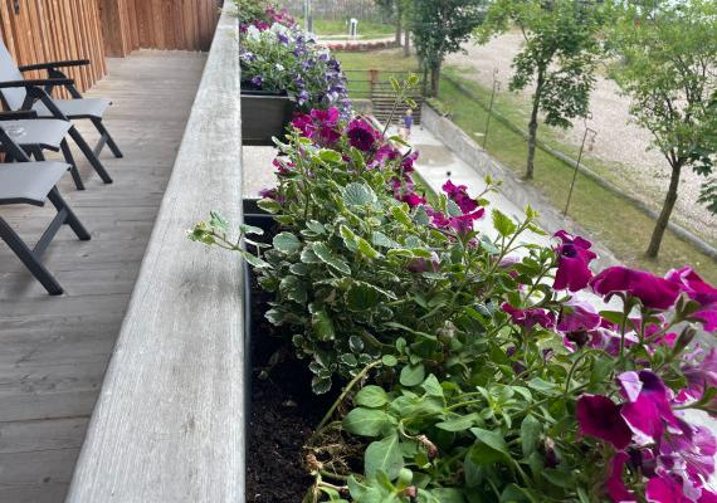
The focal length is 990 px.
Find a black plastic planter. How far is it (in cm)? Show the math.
Pixel: (264, 116)
Opposite edges: (248, 145), (277, 93)
Apparent size = √((277 − 248)² + (145 − 93)²) = 60 px
Actual size ≈ 22.0 cm
Distance from the camera = focal length × actual size ÷ apparent size = 990 × 22.0 ÷ 60 = 363.0 cm
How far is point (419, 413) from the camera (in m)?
2.813
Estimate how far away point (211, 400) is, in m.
2.791
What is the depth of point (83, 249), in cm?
355.9
